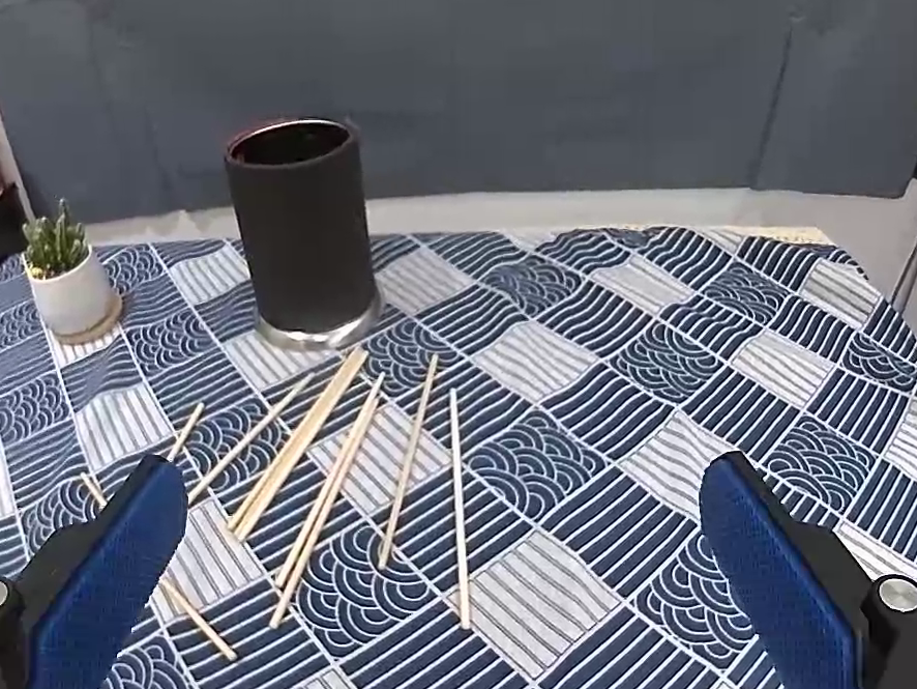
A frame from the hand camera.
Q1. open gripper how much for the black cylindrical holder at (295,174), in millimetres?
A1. 100

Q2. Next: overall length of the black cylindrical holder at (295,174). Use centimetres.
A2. 19.4

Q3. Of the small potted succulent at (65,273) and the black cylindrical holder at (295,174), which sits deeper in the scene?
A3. small potted succulent

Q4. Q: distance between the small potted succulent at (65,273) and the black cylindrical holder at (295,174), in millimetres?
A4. 264

